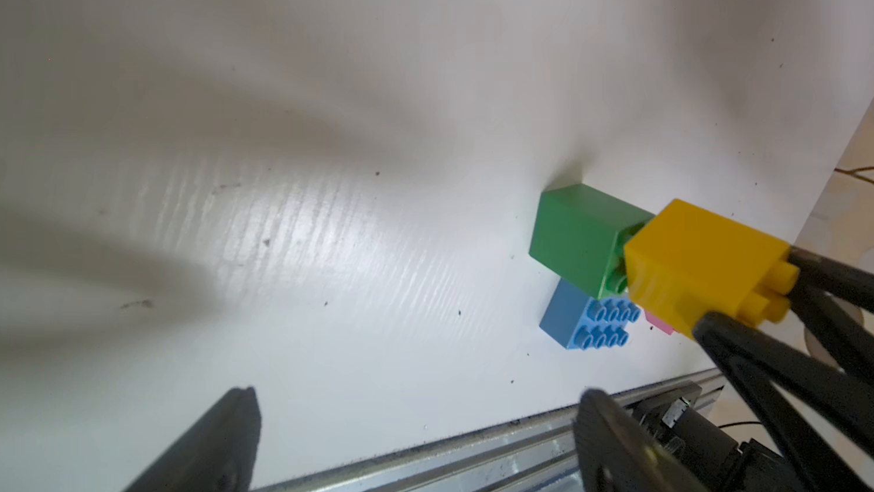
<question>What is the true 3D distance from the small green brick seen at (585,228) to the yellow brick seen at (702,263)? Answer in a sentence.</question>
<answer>The direct distance between the small green brick seen at (585,228) and the yellow brick seen at (702,263) works out to 4.1 cm.</answer>
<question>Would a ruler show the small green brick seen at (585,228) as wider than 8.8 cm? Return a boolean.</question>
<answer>false</answer>
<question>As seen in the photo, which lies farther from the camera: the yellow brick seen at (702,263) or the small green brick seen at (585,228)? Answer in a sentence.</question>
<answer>Of the pair the yellow brick seen at (702,263) and the small green brick seen at (585,228), the one farther out is the small green brick.</answer>
